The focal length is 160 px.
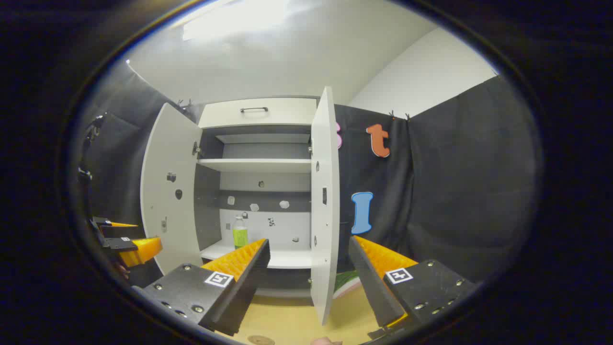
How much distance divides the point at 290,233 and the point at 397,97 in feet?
5.774

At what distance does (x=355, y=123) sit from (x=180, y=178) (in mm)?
1048

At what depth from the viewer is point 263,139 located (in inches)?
28.25

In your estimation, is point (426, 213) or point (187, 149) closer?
point (187, 149)

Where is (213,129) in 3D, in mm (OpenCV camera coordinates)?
(-390, -219, 527)

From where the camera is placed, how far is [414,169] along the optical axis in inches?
38.64

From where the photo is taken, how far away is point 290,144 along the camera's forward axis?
793 mm

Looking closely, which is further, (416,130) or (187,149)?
(416,130)

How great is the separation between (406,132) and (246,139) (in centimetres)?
120.7

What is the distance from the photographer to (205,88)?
1.638m

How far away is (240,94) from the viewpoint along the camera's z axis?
202.8cm

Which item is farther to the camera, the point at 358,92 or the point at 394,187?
the point at 358,92

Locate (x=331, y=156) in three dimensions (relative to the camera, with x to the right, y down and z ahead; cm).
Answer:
(4.7, -4.1, 28.7)

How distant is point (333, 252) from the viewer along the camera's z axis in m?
0.255

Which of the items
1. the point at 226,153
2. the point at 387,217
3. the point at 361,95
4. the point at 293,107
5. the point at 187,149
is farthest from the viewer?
the point at 361,95

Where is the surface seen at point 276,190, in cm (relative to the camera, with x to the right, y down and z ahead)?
(-15.5, 8.4, 75.4)

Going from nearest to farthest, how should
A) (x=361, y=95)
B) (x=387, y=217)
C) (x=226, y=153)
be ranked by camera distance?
1. (x=226, y=153)
2. (x=387, y=217)
3. (x=361, y=95)

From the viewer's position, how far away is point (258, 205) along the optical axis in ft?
2.414

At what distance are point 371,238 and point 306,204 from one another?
558 millimetres

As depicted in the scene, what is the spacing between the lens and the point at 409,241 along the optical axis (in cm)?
87.3

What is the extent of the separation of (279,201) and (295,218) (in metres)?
0.128

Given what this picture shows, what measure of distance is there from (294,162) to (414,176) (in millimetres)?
970

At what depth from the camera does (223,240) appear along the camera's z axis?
2.256 ft
